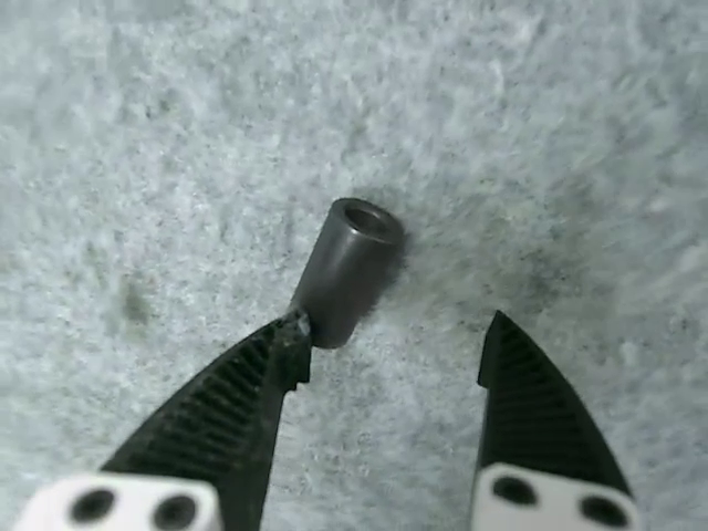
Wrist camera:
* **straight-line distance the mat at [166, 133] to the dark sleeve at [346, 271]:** 0.050 m
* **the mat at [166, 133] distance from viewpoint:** 0.111 m
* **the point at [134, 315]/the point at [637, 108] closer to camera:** the point at [637, 108]
